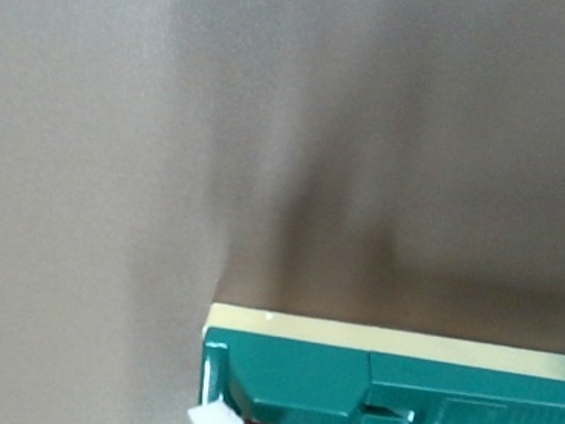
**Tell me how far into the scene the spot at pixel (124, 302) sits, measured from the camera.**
20.1 cm

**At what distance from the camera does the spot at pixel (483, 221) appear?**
18.5 cm

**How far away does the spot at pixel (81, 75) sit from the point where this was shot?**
17.6 cm

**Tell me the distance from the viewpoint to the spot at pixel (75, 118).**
18.1 cm

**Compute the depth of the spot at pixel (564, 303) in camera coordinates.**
19.2 cm

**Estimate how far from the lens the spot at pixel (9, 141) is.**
18.4 cm

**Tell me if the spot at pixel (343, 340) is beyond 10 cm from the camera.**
yes

